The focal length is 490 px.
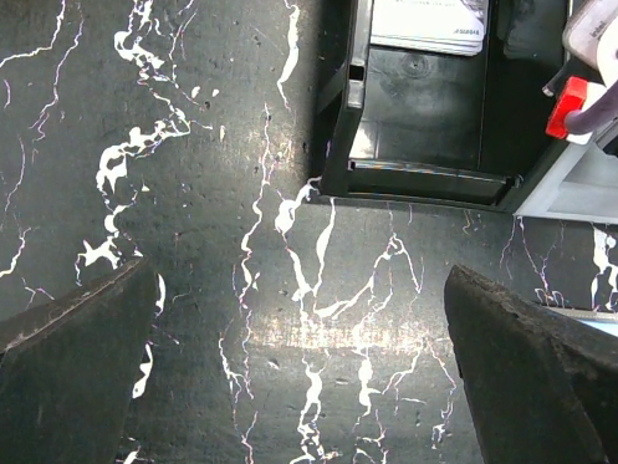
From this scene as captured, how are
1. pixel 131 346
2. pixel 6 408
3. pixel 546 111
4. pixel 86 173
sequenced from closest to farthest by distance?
pixel 6 408 → pixel 131 346 → pixel 546 111 → pixel 86 173

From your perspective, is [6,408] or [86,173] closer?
[6,408]

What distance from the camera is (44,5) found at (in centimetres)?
27.2

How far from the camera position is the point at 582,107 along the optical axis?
17.7 centimetres

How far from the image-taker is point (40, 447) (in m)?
0.09

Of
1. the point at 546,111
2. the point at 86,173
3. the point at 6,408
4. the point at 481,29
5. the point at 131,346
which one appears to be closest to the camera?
the point at 6,408

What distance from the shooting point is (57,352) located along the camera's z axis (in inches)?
3.61

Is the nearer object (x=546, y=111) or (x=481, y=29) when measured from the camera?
(x=546, y=111)

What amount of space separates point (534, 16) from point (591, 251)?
0.16 m

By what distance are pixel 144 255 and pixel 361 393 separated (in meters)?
0.16

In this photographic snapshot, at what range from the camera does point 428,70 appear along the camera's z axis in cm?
30.7

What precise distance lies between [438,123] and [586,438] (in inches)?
10.15

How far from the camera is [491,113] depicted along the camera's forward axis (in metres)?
0.31

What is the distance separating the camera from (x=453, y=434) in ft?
1.06

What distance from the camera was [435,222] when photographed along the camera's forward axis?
0.32 m

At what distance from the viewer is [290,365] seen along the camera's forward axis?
304mm

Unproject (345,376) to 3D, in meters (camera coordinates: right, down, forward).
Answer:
(0.023, 0.090, 0.309)

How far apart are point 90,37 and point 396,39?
0.18m

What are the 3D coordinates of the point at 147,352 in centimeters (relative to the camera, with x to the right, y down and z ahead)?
(-9.6, 7.1, 29.0)

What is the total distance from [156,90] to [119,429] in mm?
212

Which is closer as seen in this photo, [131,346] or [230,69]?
[131,346]

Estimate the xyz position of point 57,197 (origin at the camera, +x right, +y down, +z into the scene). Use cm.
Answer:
(-14.5, -2.0, 27.8)

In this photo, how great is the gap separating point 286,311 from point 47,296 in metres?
0.14
